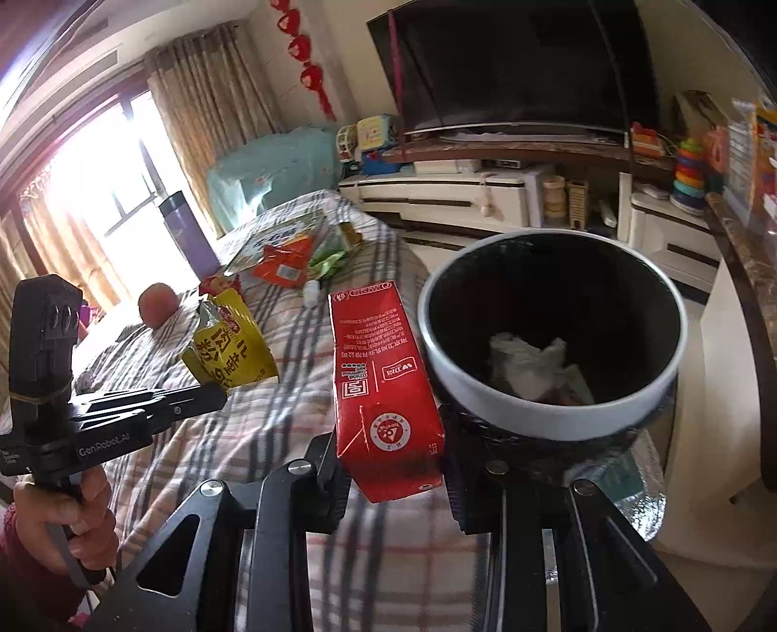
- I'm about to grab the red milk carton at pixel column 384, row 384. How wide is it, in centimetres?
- Somewhere near 2.9 cm.
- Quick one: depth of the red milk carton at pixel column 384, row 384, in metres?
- Estimated at 0.090 m.
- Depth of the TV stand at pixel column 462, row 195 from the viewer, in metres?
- About 1.137 m.
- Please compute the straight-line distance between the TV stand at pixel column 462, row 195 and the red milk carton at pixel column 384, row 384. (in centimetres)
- ~123.8 cm
